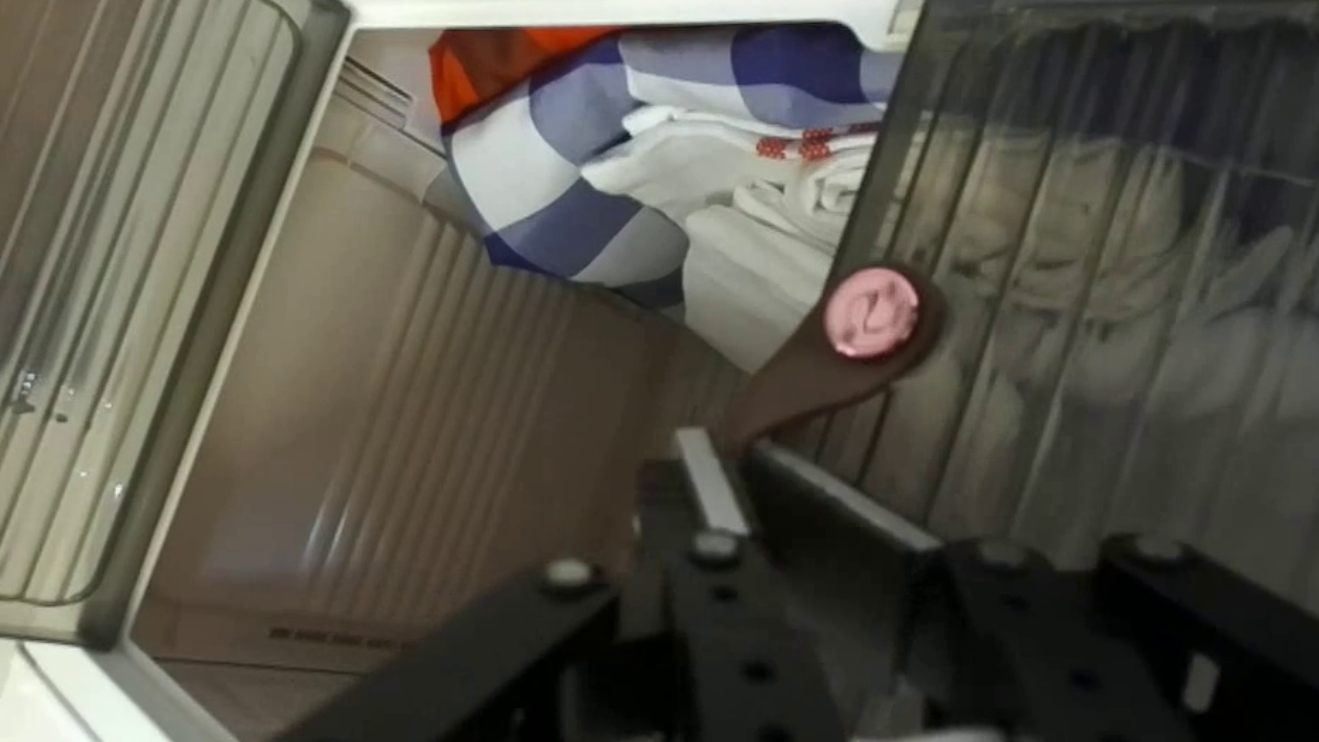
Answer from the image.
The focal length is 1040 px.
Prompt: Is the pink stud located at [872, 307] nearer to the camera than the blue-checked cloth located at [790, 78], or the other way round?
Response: pink stud

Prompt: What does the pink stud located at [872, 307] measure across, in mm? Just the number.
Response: 15

